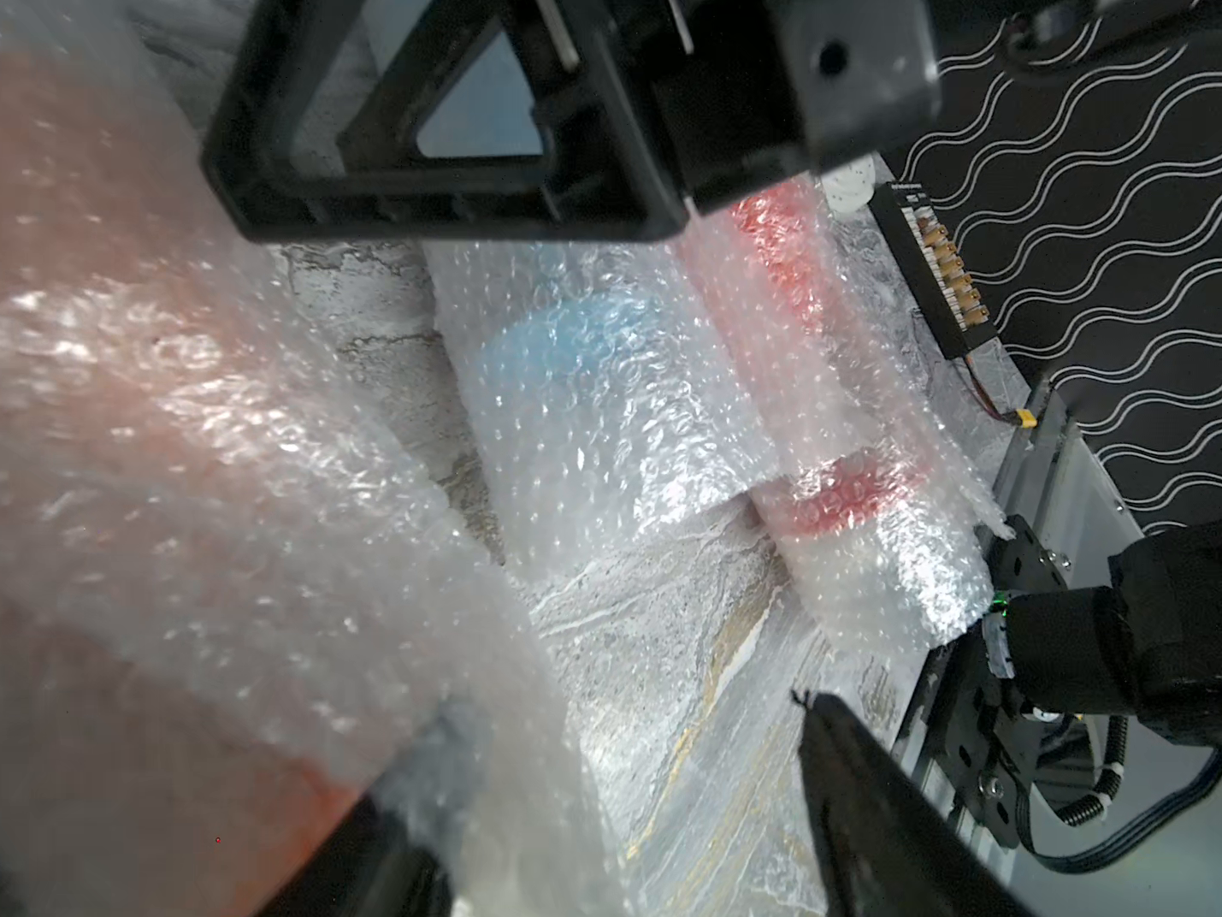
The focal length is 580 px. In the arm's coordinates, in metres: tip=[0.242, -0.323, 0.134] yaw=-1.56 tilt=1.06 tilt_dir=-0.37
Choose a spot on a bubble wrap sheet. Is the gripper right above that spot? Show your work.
Bubble wrap sheet: at (872, 516)
Going straight down, the gripper lands at: (443, 735)
Offset right in the picture ≈ 0.144 m
Offset up in the picture ≈ 0.075 m
Picture right, in the arm's axes = (cos(yaw), sin(yaw)) = (cos(-1.56), sin(-1.56)) = (0.011, -1.000)
Picture up, in the arm's axes = (-sin(yaw), cos(yaw)) = (1.000, 0.011)
Move = offset right × picture right + offset up × picture up = 0.144 × (0.011, -1.000) + 0.075 × (1.000, 0.011) = (0.077, -0.143) m
Target = tip + move = (0.242, -0.323) + (0.077, -0.143) = (0.319, -0.466) m
Distance to move = √(0.077² + (-0.143)²) = 0.162 m
Lined up (within 0.02 m)? 0.162 ≥ 0.02, so no
